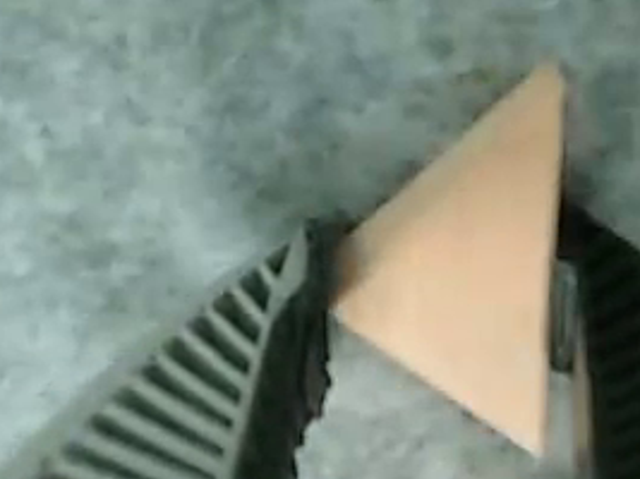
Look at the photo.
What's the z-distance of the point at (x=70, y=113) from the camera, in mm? about 111mm
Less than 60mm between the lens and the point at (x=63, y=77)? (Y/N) N
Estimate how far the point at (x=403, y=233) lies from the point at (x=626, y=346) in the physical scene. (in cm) about 2.6cm
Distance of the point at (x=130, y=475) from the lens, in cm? about 9.3cm
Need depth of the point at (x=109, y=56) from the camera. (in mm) about 107mm
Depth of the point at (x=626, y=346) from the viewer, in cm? about 10.1cm
